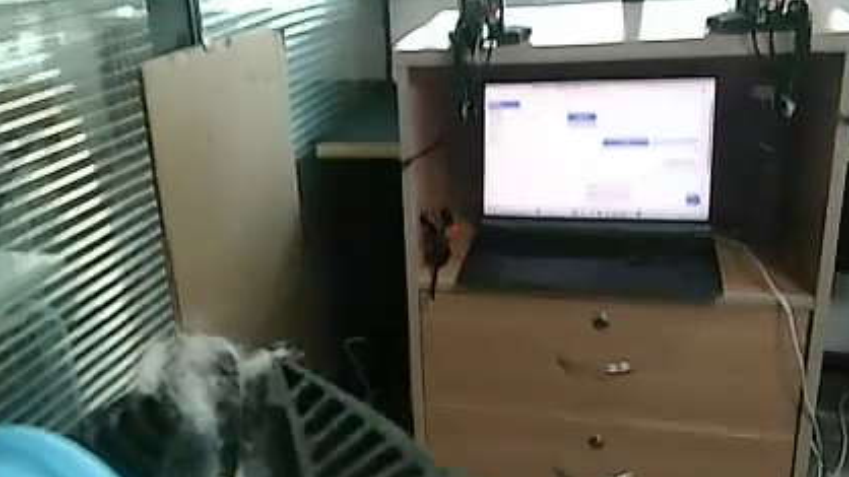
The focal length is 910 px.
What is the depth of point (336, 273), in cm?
188.2
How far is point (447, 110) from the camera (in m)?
1.355
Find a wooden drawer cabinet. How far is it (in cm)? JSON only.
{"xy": [598, 425], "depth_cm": 130.4}
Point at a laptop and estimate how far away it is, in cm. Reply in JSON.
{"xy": [598, 169], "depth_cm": 139.4}
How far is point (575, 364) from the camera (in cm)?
128.3
